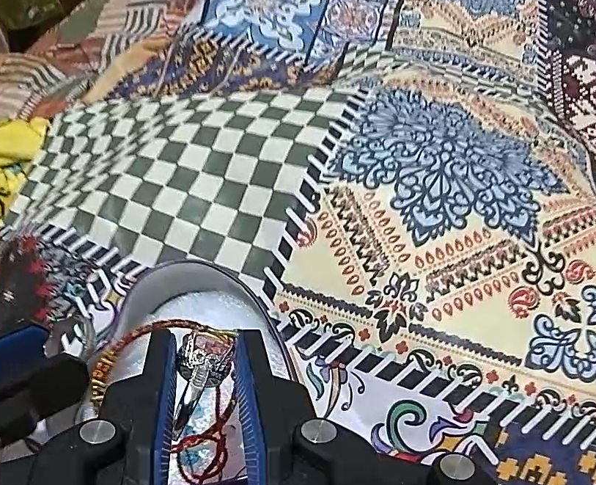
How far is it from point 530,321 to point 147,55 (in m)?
0.54

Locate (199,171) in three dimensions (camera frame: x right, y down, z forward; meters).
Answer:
(-0.053, -0.039, 0.241)

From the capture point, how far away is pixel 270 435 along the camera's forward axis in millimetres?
82

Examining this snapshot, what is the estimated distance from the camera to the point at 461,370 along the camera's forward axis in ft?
0.55

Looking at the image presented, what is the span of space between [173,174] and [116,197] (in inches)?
1.36

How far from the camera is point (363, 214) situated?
21.0 centimetres

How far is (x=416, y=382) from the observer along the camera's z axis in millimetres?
173

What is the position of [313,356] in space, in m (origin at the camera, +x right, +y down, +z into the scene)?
(0.008, 0.050, 0.195)

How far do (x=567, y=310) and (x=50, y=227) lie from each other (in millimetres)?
272

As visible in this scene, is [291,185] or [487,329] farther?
[291,185]

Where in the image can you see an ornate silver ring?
(206,355)

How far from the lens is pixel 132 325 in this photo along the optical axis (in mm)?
173

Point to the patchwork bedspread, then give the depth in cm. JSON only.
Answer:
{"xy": [470, 161], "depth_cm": 22.2}

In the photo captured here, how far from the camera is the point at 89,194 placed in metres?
0.24

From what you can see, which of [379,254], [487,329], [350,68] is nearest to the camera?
[487,329]

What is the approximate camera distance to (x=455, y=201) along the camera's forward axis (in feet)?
0.67

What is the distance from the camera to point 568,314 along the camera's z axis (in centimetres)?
17.1

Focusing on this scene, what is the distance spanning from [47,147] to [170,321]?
0.788 ft

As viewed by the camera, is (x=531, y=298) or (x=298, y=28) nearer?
(x=531, y=298)
